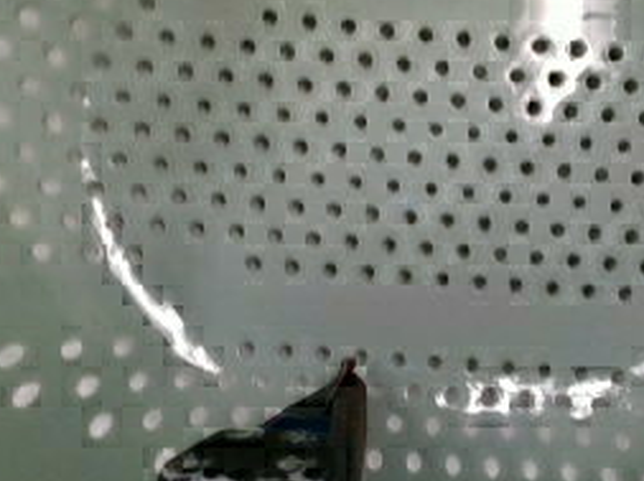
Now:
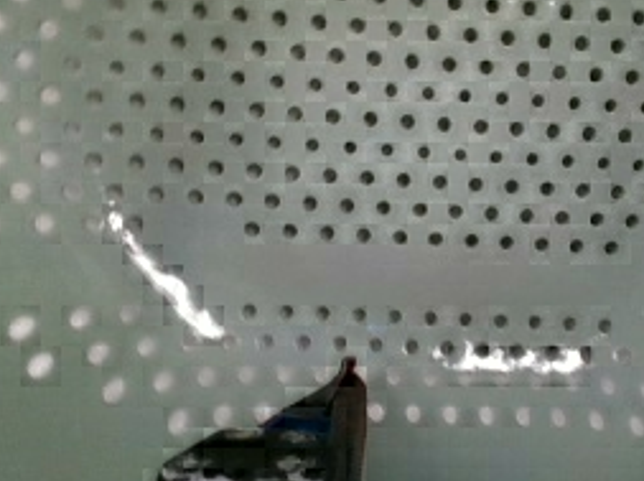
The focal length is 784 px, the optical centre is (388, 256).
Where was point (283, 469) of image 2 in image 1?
on the gripper
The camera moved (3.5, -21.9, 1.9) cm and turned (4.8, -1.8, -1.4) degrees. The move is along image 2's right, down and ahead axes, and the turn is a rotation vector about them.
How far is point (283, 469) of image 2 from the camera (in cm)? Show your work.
Same point in image 1: it moves with the camera, so can't triangulate
Estimated depth ≈ 11.4 cm
